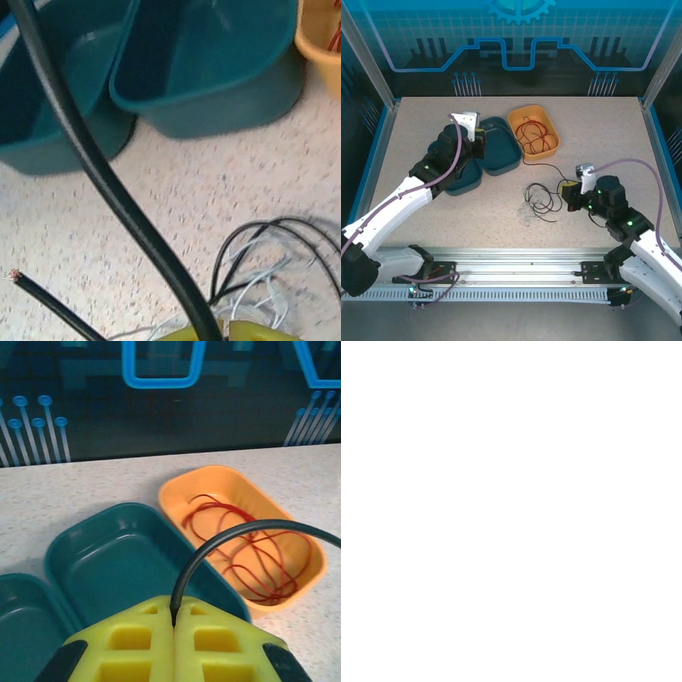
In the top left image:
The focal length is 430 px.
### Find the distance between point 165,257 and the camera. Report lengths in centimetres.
6.3 cm

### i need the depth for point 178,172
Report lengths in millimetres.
367 mm

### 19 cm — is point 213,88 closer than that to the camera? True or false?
false

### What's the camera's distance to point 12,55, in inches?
19.7 in

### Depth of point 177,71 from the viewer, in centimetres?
44.2 cm

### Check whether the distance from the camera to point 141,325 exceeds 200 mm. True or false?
true

